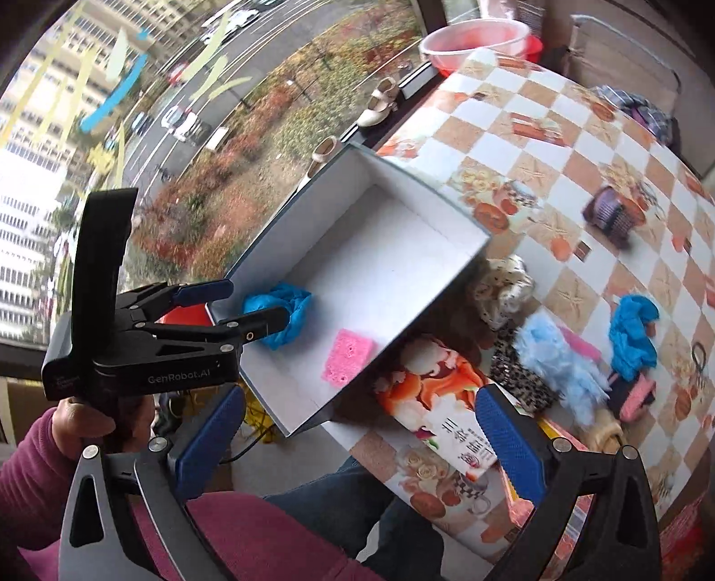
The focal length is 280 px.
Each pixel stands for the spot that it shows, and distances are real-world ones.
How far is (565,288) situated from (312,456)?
99.5 centimetres

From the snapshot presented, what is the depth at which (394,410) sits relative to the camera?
25.6 centimetres

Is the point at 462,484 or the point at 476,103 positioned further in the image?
the point at 476,103

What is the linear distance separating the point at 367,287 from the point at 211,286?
7.78 inches

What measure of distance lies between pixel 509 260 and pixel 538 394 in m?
0.138

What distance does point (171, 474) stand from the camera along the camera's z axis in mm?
52

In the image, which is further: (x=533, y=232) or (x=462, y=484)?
(x=533, y=232)

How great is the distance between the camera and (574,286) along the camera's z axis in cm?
26.8

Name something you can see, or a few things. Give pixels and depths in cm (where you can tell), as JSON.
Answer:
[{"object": "dark hair clip", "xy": [611, 216]}, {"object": "leopard print cloth", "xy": [519, 376], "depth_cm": 23.0}]

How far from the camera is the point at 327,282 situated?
0.383 metres

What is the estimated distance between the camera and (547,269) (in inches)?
11.23

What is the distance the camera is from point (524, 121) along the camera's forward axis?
12.87 inches

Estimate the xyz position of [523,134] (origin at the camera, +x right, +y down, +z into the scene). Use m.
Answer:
(0.256, -0.246, 0.325)

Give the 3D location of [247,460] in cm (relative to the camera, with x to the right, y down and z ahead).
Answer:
(-49.1, 74.8, 99.7)

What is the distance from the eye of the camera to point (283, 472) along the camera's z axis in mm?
933

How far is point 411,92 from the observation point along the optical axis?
86.7cm

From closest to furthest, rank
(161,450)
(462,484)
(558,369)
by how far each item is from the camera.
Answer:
1. (161,450)
2. (558,369)
3. (462,484)

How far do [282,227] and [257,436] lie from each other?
0.897 meters
